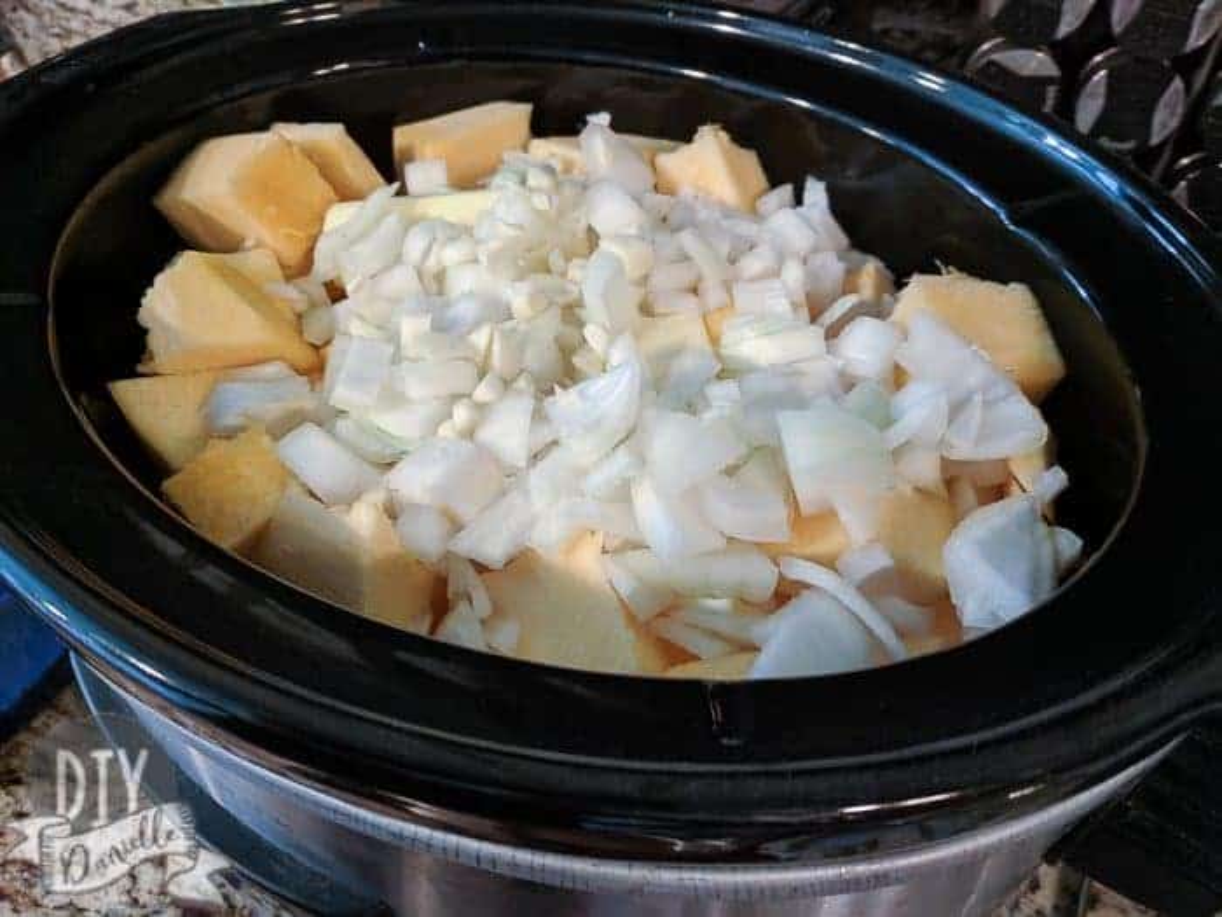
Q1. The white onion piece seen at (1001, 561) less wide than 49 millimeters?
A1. yes

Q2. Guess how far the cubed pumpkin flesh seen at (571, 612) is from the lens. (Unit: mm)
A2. 466 millimeters

